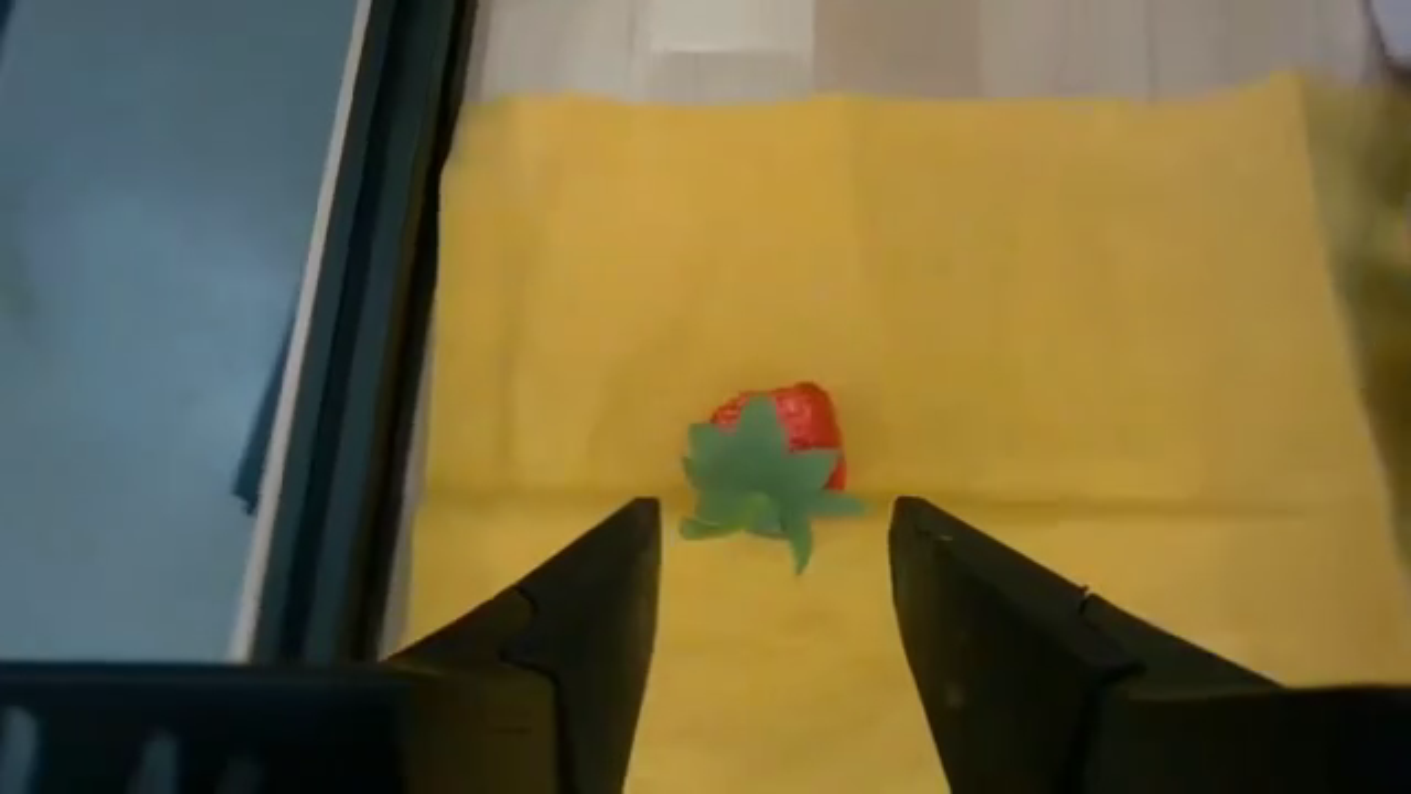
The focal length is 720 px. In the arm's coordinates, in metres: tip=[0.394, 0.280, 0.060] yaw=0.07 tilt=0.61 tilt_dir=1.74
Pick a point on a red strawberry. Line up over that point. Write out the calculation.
Red strawberry: pixel (777, 459)
Spot straight below the gripper: (775, 554)
Error right in the picture ≈ 0.000 m
Error up in the picture ≈ 0.018 m
Picture right, in the arm's axes = (cos(yaw), sin(yaw)) = (cos(0.07), sin(0.07)) = (0.998, 0.070)
Picture up, in the arm's axes = (-sin(yaw), cos(yaw)) = (-0.070, 0.998)
Move = error right · picture right + error up · picture up = 0.000 · (0.998, 0.070) + 0.018 · (-0.070, 0.998) = (-0.001, 0.018) m
Goal = tip + move = (0.394, 0.280) + (-0.001, 0.018) = (0.393, 0.298) m
Length of the move = √((-0.001)² + 0.018²) = 0.018 m
Lined up before the move (within 0.02 m)? 0.018 < 0.02, so yes
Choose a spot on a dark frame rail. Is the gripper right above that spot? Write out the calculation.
Dark frame rail: pixel (364, 331)
Spot straight below the gripper: (775, 554)
Error right in the picture ≈ -0.100 m
Error up in the picture ≈ 0.054 m
Picture right, in the arm's axes = (cos(yaw), sin(yaw)) = (cos(0.07), sin(0.07)) = (0.998, 0.070)
Picture up, in the arm's axes = (-sin(yaw), cos(yaw)) = (-0.070, 0.998)
Move = error right · picture right + error up · picture up = -0.100 · (0.998, 0.070) + 0.054 · (-0.070, 0.998) = (-0.104, 0.047) m
Goal = tip + move = (0.394, 0.280) + (-0.104, 0.047) = (0.290, 0.327) m
Length of the move = √((-0.104)² + 0.047²) = 0.114 m
Lined up (within 0.02 m)? 0.114 ≥ 0.02, so no
